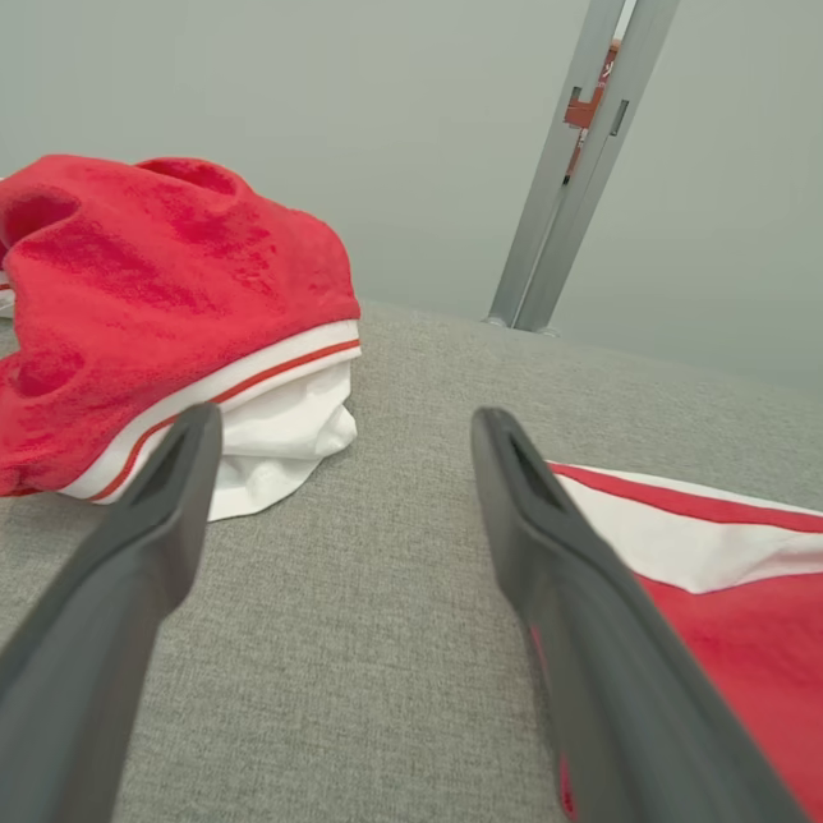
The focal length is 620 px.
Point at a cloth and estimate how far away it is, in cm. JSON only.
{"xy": [165, 280], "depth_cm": 24.4}
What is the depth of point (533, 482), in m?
0.090
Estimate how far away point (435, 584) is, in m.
0.234
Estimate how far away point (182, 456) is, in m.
0.090
